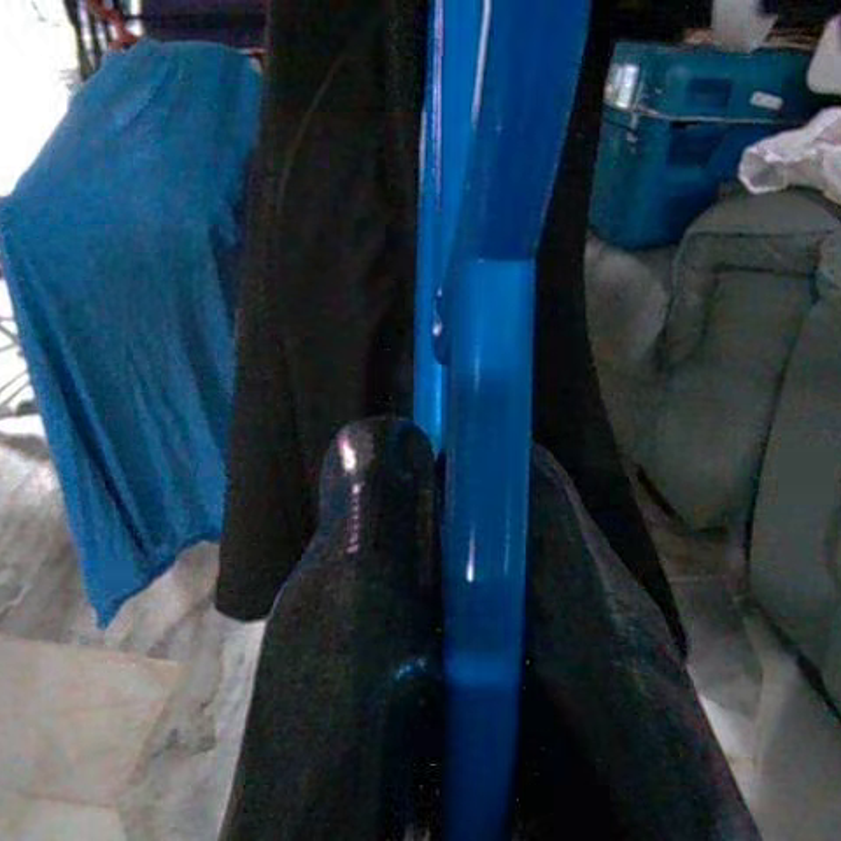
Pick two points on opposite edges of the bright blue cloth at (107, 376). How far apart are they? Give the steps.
Physical size ≈ 55.8 cm
Edge pixels: (88, 596), (138, 43)
Size in the image = √((138 - 88)² + (596 - 43)²) = 555 px
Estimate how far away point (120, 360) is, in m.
0.71
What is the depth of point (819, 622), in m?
0.89
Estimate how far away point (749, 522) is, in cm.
105.0
